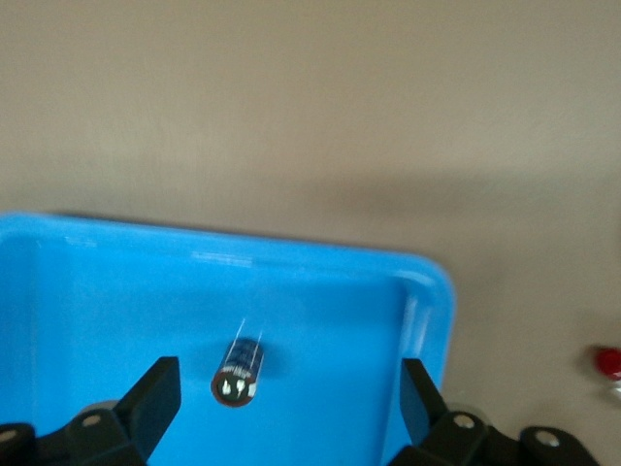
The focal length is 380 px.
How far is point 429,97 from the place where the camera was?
0.267 m

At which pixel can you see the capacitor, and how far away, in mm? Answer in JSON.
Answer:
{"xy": [240, 371], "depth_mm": 248}

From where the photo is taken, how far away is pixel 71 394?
0.984ft

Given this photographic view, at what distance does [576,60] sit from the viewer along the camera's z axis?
264 millimetres

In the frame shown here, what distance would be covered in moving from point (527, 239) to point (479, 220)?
0.041 meters

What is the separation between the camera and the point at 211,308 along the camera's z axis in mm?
291

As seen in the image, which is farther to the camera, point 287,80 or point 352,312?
point 352,312

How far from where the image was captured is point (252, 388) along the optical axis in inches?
9.80

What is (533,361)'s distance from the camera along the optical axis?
11.93 inches

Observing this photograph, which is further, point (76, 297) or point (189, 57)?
point (76, 297)

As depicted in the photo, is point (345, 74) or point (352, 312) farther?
point (352, 312)

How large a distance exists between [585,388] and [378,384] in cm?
17.2

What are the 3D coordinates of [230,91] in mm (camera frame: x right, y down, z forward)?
(-59, -103, 265)

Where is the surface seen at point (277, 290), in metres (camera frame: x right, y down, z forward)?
(-0.028, 0.041, 0.289)

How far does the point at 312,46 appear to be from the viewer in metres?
0.260

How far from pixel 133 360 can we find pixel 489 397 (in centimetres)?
29.0

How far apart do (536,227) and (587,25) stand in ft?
0.471

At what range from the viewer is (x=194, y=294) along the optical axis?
28.8 centimetres
